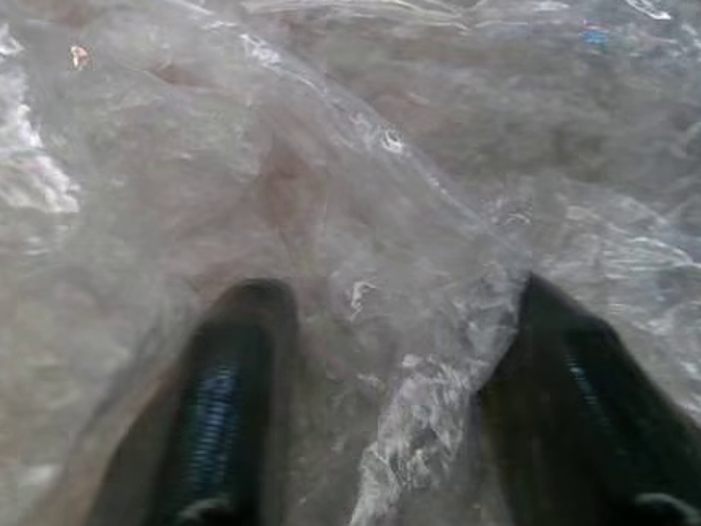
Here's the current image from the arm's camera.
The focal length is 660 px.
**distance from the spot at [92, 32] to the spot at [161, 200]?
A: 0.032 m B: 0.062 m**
A

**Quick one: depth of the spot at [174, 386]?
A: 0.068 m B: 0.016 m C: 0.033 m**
A

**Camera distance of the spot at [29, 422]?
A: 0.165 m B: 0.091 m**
B

